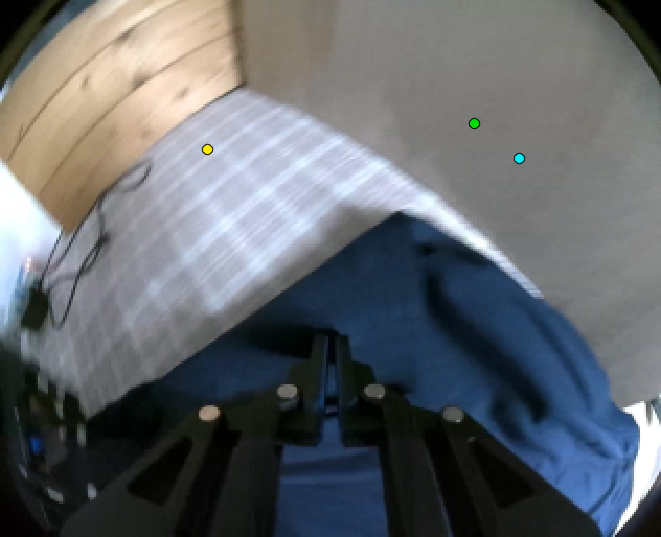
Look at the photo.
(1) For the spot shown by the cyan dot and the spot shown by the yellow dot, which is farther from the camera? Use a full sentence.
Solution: Between the spot shown by the cyan dot and the spot shown by the yellow dot, the one lying at greater depth is the spot shown by the yellow dot.
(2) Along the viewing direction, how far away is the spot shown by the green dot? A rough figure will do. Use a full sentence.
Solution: Measured from the camera, the spot shown by the green dot is 6 inches away.
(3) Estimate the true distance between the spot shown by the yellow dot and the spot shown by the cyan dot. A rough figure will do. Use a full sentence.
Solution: The distance separating the spot shown by the yellow dot and the spot shown by the cyan dot is roughly 12 inches.
